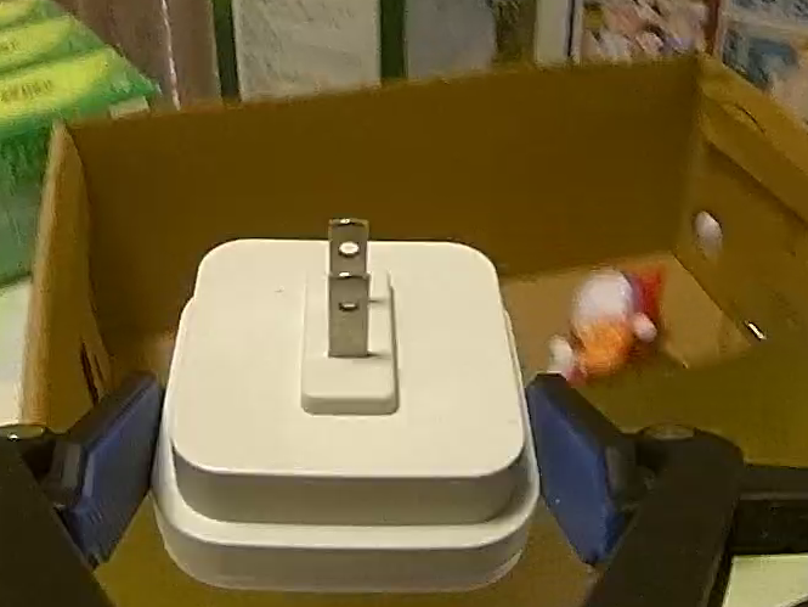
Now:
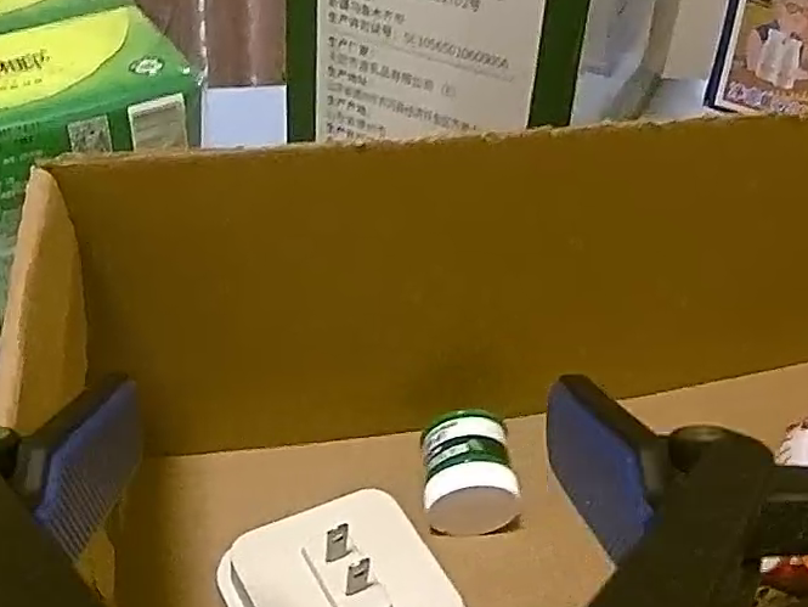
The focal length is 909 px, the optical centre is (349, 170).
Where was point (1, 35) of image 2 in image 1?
[19, 72]
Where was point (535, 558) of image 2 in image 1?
hidden
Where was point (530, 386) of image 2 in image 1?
hidden
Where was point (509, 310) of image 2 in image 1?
[364, 214]
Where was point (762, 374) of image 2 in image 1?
[579, 270]
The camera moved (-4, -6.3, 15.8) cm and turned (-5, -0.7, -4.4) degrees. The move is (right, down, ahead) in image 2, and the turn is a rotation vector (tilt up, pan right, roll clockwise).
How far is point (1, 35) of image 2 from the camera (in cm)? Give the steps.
Same point in image 1: (19, 72)
Lens distortion: too large to triangulate
Estimated depth ~ 36.6 cm
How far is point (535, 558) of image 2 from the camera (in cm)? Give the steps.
Same point in image 1: hidden, so can't triangulate
Estimated depth ~ 28.1 cm
